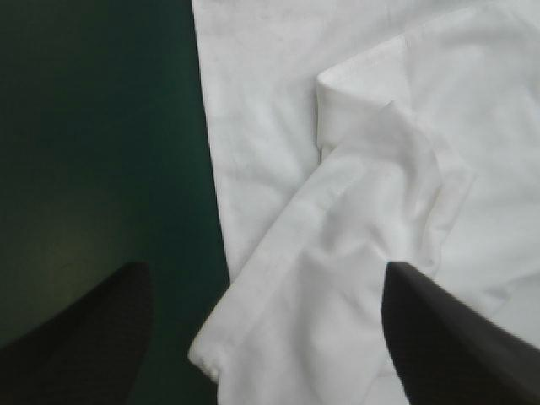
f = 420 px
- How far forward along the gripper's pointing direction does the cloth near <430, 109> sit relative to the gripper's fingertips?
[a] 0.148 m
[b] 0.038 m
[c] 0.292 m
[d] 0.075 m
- [a]
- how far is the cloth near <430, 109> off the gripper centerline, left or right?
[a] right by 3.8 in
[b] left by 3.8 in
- [a]
